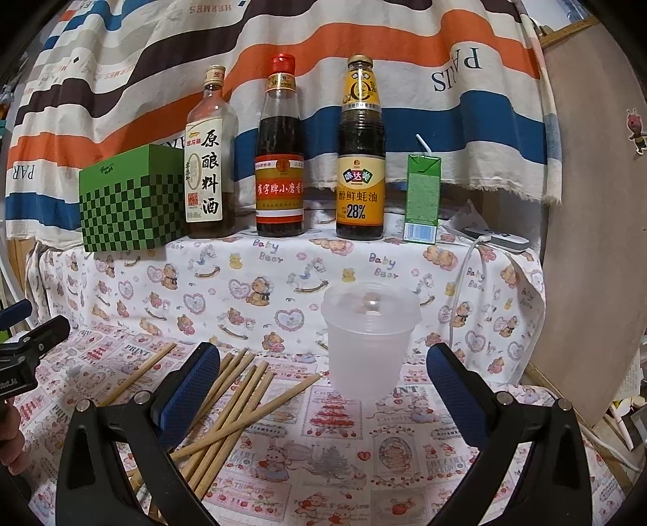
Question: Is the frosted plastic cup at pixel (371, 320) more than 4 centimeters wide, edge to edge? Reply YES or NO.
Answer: YES

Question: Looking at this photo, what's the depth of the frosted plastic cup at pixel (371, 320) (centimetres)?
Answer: It's about 20.1 centimeters away.

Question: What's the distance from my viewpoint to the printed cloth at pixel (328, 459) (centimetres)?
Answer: It's 16.0 centimeters away.

